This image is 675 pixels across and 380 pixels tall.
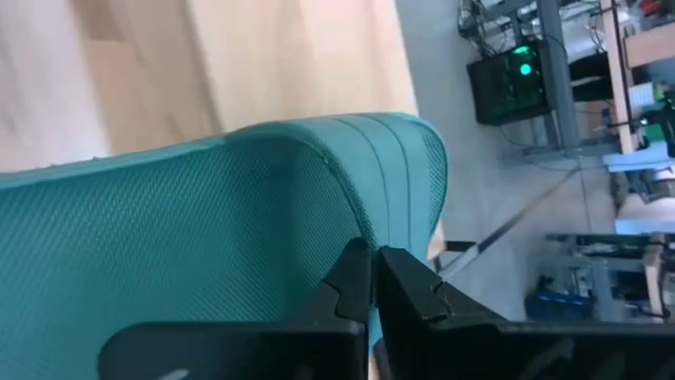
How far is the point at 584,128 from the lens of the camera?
2.596 metres

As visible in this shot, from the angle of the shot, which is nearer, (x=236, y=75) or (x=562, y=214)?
(x=236, y=75)

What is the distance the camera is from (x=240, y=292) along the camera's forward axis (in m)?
0.145

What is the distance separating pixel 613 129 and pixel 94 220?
2986 millimetres

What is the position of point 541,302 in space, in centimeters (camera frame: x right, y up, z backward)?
(168.5, -92.9, -281.8)

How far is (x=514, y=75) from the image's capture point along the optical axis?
236.9 cm

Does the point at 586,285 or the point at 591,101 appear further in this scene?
the point at 586,285

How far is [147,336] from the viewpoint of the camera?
3.5cm

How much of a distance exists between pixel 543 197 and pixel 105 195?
12.828 ft

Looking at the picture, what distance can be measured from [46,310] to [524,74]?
2.746m

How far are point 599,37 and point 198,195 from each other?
10.076ft

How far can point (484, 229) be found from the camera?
2.514 meters

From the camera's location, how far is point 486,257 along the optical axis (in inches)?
98.08

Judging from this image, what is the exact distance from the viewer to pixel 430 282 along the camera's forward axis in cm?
7.4

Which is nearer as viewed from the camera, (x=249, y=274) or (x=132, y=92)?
(x=249, y=274)

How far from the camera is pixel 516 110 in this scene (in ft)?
7.930

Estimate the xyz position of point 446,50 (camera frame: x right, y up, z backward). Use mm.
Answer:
(752, 978, -2375)
